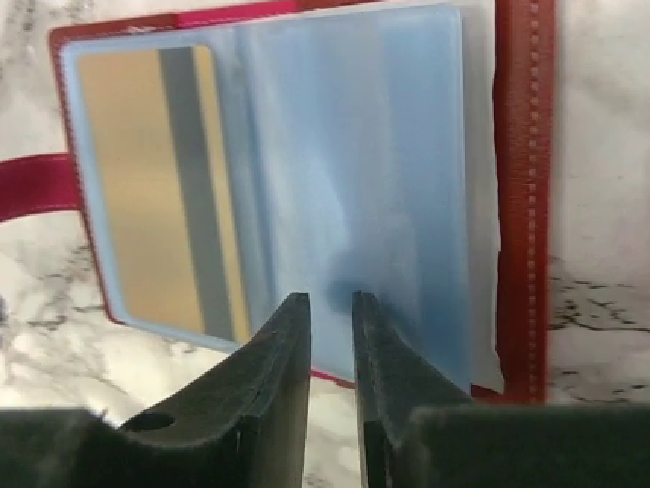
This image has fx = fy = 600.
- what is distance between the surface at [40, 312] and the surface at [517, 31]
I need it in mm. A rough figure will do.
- 229 mm
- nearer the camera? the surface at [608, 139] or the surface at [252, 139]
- the surface at [608, 139]
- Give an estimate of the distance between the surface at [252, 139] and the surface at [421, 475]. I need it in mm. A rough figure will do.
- 129 mm
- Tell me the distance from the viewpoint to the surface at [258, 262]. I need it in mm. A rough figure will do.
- 166 mm
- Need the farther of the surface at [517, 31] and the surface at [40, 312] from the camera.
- the surface at [40, 312]
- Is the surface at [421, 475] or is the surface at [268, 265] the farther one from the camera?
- the surface at [268, 265]
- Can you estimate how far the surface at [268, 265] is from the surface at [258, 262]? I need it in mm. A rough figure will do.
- 3 mm
